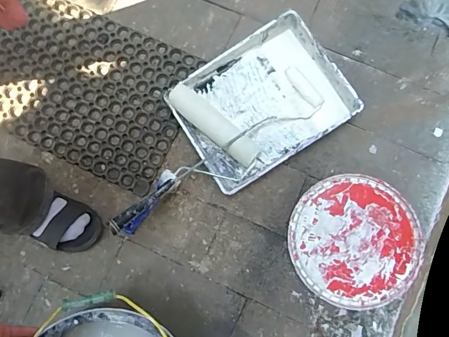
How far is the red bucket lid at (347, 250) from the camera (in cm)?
81.2
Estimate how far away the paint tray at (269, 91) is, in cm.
84.1
